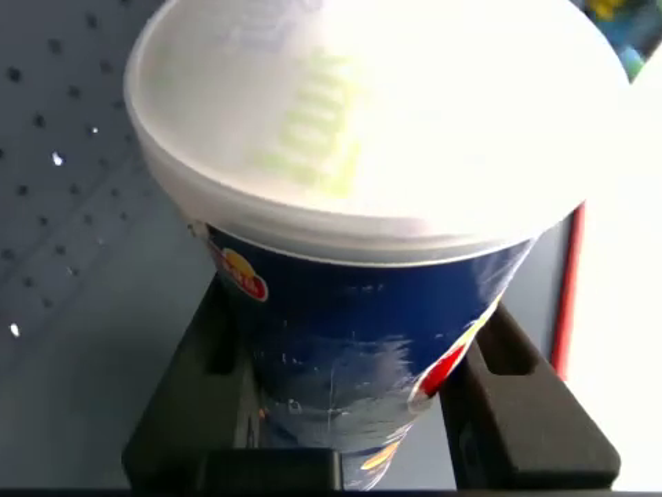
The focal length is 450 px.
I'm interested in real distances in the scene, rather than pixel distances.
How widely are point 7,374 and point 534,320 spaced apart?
327mm

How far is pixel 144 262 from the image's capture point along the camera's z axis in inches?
12.18

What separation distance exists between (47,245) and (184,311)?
8.9 cm

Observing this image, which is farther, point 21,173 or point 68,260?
point 68,260

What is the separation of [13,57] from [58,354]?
166 millimetres

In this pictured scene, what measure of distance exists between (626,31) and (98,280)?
0.396 meters

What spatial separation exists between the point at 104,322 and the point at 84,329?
0.012m

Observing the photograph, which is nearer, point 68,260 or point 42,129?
point 42,129

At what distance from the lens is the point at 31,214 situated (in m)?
0.242

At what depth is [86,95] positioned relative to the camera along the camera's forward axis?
252 mm

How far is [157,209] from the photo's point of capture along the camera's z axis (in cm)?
33.9

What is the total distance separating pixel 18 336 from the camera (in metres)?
0.261

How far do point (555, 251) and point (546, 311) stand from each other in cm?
5.4

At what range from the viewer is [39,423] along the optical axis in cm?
24.4

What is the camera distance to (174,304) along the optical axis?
0.293 meters

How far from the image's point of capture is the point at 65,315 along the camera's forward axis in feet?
0.921

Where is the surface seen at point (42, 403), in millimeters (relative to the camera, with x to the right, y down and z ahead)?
(-166, 89, 250)

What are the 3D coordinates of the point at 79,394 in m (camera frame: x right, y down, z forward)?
(-0.146, 0.084, 0.255)

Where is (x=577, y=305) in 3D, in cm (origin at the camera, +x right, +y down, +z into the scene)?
(16.6, 3.9, 31.6)

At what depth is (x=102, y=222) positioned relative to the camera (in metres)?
0.300
